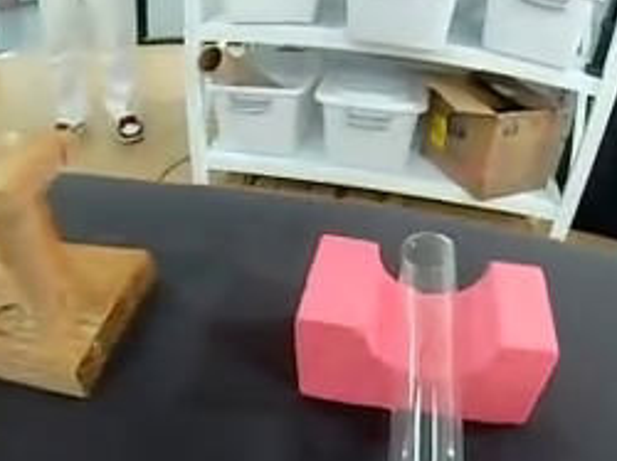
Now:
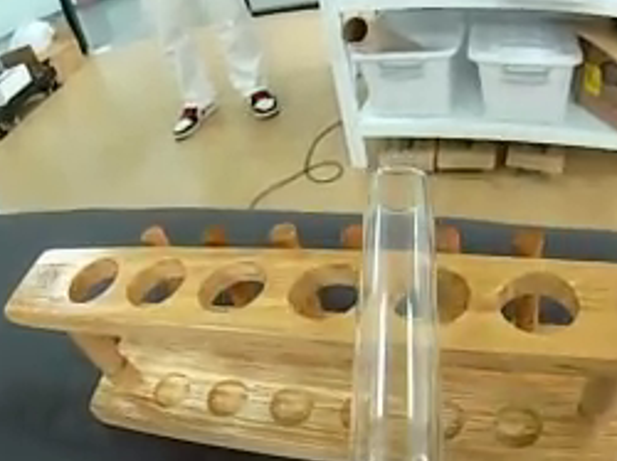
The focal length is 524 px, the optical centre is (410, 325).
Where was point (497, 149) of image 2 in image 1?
[336, 193]
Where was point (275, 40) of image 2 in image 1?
[154, 68]
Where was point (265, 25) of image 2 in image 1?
[150, 52]
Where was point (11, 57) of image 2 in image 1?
out of view
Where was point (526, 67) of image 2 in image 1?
[371, 112]
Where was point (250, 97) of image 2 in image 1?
[119, 120]
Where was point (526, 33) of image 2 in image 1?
[377, 79]
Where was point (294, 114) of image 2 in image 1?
[155, 142]
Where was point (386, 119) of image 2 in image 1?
[232, 154]
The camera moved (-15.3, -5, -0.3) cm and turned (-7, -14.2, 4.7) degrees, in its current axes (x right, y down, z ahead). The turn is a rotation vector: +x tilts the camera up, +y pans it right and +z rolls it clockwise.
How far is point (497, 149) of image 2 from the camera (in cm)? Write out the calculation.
In image 1: (336, 193)
Lens distortion: too large to triangulate
Estimated depth ≈ 157.3 cm
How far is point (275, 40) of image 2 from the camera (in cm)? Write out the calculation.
In image 1: (154, 68)
Lens distortion: too large to triangulate
Estimated depth ≈ 249.4 cm
